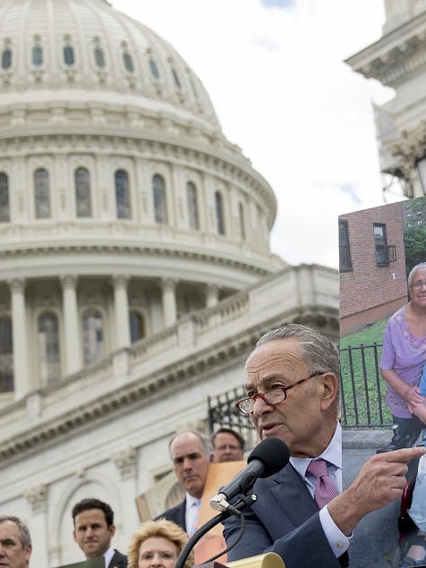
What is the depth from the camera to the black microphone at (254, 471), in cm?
349.6
